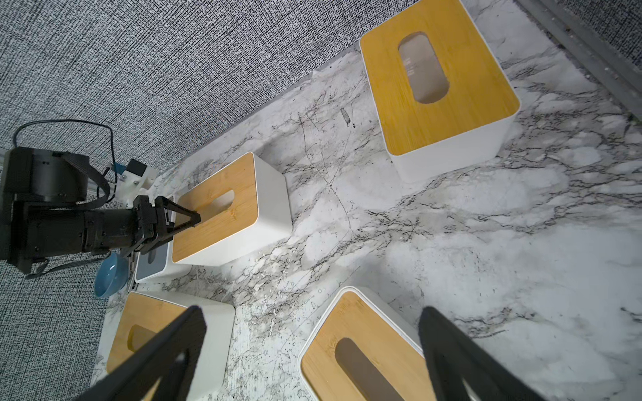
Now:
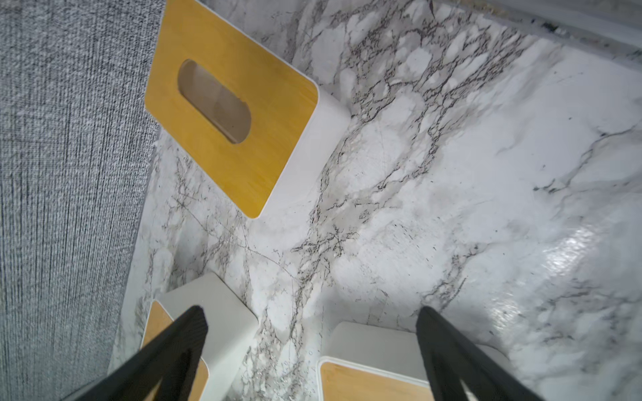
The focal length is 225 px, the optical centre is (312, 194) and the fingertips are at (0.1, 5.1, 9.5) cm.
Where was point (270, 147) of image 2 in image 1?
[446, 119]
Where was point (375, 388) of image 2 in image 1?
[378, 338]
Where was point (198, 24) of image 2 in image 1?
[451, 19]
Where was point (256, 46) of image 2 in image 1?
[489, 55]
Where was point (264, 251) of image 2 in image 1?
[342, 197]
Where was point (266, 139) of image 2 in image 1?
[448, 113]
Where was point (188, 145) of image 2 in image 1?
[376, 82]
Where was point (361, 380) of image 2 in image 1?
[373, 324]
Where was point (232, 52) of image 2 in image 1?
[464, 48]
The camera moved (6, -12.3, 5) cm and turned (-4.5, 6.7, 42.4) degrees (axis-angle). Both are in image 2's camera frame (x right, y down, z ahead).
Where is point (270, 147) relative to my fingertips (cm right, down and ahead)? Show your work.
Same point in image 1: (446, 119)
Lens distortion: small
Corrected for the turn = (446, 119) rotated by (4.5, -6.7, -42.4) degrees = (330, 41)
Disparity in y = 41 - 147 = -106 px
Pixels from centre = 41 - 194 = -153 px
Depth = (focal length * move down - pixels from centre * move ahead) / disparity = (225 * (-12.3) - (-153) * 5) / (-106) = (-2767.5 - (-765)) / (-106) = -2002.5 / (-106) = 18.9 cm
Right of the camera ≈ -3.6 cm
Down from the camera ≈ -3.7 cm
From the fingertips = (right, down, depth) - fingertips = (-3.6, -3.7, 18.9) - (0.1, 5.1, 9.5) = (-3.7, -8.8, 9.4) cm
Between the fingers? no
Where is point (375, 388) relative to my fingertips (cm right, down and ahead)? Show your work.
Same point in image 1: (378, 338)
Lens distortion: small
Corrected for the turn = (378, 338) rotated by (4.5, -6.7, -42.4) degrees = (417, 244)
Disparity in y = 244 - 388 = -144 px
Pixels from centre = 244 - 194 = 50 px
Depth = (focal length * move down - pixels from centre * move ahead) / disparity = (225 * (-12.3) - 50 * 5) / (-144) = (-2767.5 - 250) / (-144) = -3017.5 / (-144) = 21.0 cm
Right of the camera ≈ 5.9 cm
Down from the camera ≈ 17.0 cm
From the fingertips = (right, down, depth) - fingertips = (5.9, 17.0, 21.0) - (0.1, 5.1, 9.5) = (5.8, 11.9, 11.5) cm
Between the fingers? no
